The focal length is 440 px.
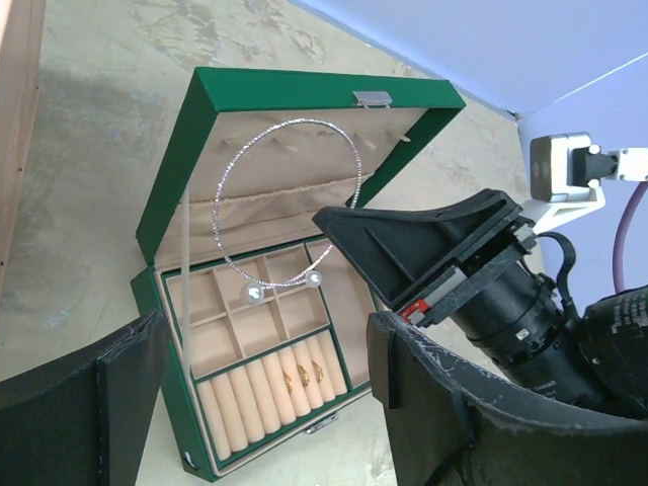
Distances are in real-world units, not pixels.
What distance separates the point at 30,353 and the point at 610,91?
99.8cm

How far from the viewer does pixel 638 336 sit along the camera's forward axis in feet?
0.778

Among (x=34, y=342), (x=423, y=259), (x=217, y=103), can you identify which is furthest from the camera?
(x=34, y=342)

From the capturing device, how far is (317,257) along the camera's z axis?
17.83 inches

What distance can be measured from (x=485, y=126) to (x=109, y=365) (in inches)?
33.82

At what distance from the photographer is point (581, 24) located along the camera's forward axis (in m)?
0.733

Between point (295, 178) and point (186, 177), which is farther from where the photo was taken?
point (295, 178)

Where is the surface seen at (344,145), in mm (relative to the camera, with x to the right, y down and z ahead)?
(16, -79, 356)

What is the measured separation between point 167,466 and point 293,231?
23.3 cm

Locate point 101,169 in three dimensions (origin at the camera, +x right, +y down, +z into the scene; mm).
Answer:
(-203, -67, 383)

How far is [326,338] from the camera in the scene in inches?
16.45

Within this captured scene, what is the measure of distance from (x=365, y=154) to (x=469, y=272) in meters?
0.157

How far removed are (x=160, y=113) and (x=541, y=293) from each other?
0.377 metres

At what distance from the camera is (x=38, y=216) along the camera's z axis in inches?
13.48

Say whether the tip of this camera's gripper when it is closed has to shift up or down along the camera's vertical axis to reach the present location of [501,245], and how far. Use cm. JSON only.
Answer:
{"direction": "up", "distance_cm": 2.5}

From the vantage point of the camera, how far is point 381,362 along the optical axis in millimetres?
134

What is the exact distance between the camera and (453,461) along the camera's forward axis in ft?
0.264

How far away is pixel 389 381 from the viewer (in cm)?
12.7

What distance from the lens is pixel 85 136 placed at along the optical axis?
38.3 centimetres

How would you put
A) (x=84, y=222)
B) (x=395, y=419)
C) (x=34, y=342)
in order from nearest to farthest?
(x=395, y=419) < (x=34, y=342) < (x=84, y=222)

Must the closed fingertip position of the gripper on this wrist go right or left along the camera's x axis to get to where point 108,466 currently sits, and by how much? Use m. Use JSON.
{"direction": "left", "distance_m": 0.032}

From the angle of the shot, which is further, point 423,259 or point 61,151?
point 61,151

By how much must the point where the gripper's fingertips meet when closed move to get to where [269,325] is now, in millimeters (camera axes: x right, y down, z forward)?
(-33, 50, 251)

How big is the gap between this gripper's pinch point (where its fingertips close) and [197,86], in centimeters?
13.7

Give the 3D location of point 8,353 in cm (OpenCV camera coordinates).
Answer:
(-23.5, 8.3, 30.7)

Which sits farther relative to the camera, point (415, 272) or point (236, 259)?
point (236, 259)

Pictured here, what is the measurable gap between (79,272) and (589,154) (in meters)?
0.377
